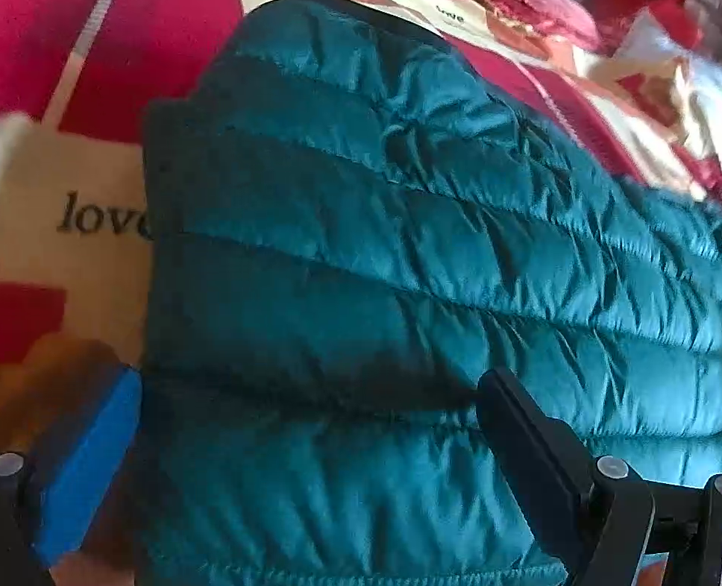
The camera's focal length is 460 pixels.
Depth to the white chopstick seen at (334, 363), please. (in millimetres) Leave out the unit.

Not visible

